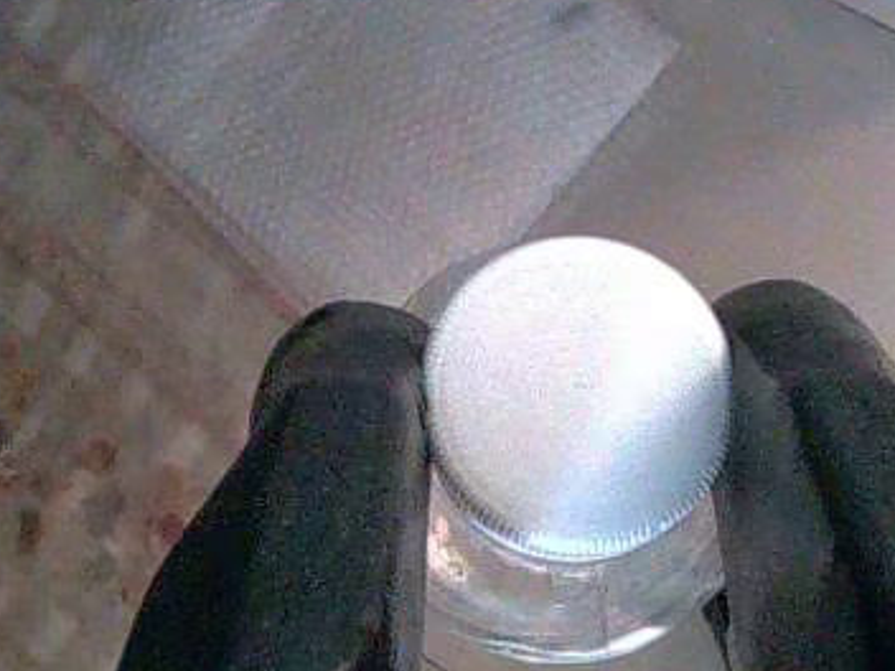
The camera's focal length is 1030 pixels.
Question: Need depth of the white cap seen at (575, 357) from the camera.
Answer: The depth is 88 mm.

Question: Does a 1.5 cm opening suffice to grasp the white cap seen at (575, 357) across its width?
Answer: No.

